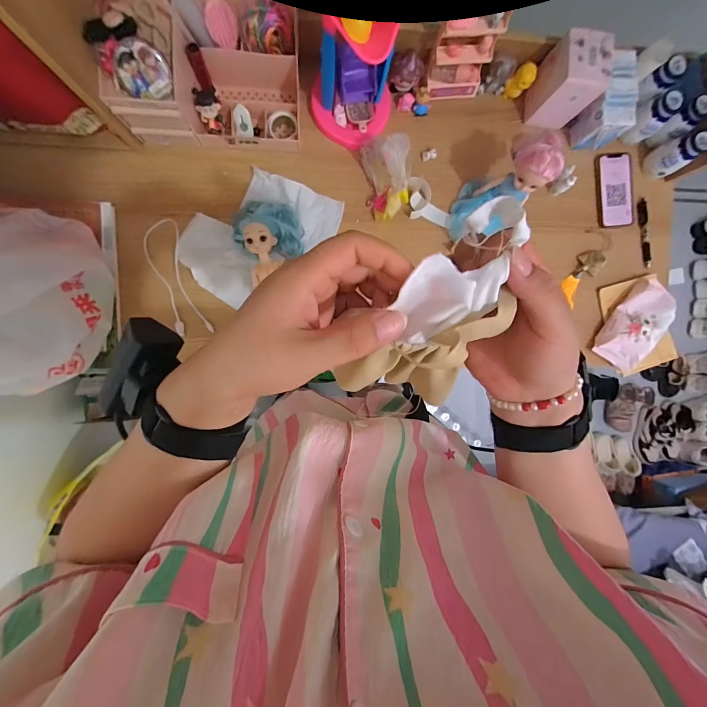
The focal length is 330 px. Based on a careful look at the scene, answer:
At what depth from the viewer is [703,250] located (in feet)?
5.339

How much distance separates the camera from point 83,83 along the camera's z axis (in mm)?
459

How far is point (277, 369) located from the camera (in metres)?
0.183

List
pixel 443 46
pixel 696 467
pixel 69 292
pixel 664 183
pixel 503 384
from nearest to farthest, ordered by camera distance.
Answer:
pixel 503 384 → pixel 69 292 → pixel 443 46 → pixel 664 183 → pixel 696 467

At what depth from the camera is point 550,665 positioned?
0.168 m

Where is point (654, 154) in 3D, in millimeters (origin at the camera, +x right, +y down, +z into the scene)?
(632, -418, 700)

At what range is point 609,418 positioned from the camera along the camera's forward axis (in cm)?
157.2

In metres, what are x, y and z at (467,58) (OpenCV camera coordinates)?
(0.203, -0.523, 0.591)

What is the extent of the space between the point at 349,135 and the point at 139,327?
1.928 ft

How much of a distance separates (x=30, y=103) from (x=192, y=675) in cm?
78.4

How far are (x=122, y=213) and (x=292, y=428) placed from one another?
0.590 meters

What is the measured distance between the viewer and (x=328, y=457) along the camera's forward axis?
274 mm

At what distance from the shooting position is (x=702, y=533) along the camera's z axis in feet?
3.771

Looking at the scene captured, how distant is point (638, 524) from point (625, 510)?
56mm

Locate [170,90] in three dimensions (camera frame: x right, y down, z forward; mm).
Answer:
(-274, -394, 498)

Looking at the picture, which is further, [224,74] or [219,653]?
[224,74]

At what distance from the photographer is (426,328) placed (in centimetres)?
20.3

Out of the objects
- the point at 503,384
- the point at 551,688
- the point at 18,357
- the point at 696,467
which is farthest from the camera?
the point at 696,467

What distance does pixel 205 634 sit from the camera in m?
0.169

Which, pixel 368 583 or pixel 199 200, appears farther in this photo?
pixel 199 200

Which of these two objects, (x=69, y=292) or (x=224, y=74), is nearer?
(x=69, y=292)

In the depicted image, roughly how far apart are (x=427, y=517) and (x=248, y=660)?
138 mm

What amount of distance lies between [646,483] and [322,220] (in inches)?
75.93
